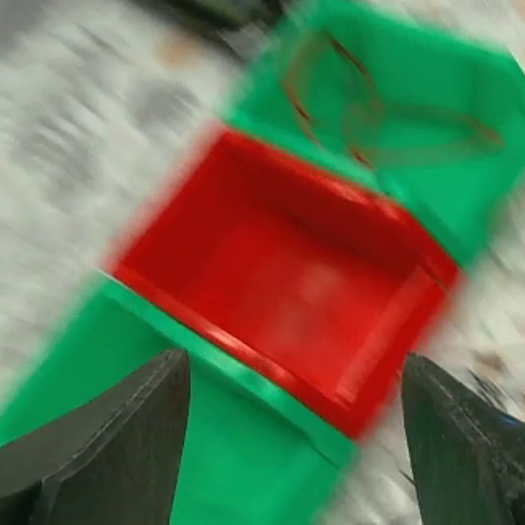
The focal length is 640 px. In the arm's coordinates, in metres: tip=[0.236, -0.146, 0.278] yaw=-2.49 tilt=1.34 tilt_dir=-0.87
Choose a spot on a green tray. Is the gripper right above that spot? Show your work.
Green tray: at (422, 68)
Going straight down, the gripper lands at: (398, 508)
Error right in the image ≈ 0.040 m
Error up in the image ≈ 0.273 m
Image right, in the arm's axes = (cos(yaw), sin(yaw)) = (cos(-2.49), sin(-2.49)) = (-0.795, -0.606)
Image up, in the arm's axes = (-sin(yaw), cos(yaw)) = (0.606, -0.795)
Move = error right · image right + error up · image up = 0.040 · (-0.795, -0.606) + 0.273 · (0.606, -0.795) = (0.134, -0.241) m
Goal = tip + move = (0.236, -0.146) + (0.134, -0.241) = (0.370, -0.387) m
Distance to move = √(0.134² + (-0.241)²) = 0.276 m
Lined up (within 0.02 m)? 0.276 ≥ 0.02, so no
